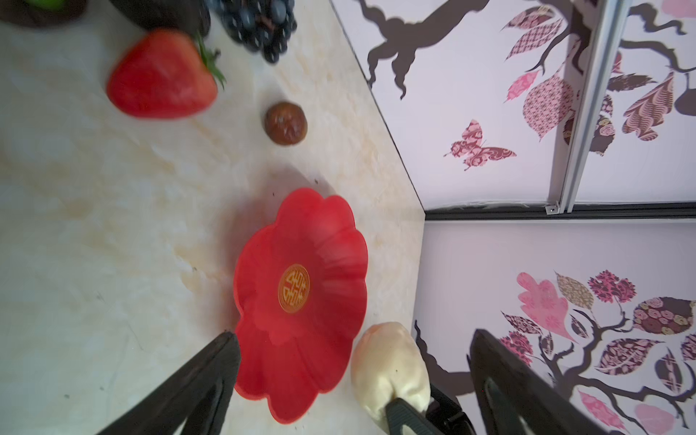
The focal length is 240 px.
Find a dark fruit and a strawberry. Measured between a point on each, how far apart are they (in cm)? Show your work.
Dark fruit: at (286, 121), depth ≈ 28.9 cm
Strawberry: at (163, 85), depth ≈ 18.6 cm
Gap in the image plane ≈ 6.8 cm
Depth gap = 28.9 - 18.6 = 10.3 cm
Total distance = sqrt(gap in the image plane^2 + depth gap^2) = sqrt(6.8^2 + 10.3^2) = 12.3 cm
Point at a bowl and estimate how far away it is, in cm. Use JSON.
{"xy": [301, 270], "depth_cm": 35.2}
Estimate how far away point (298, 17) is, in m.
0.367
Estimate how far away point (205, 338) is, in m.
0.240
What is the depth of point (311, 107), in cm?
38.7
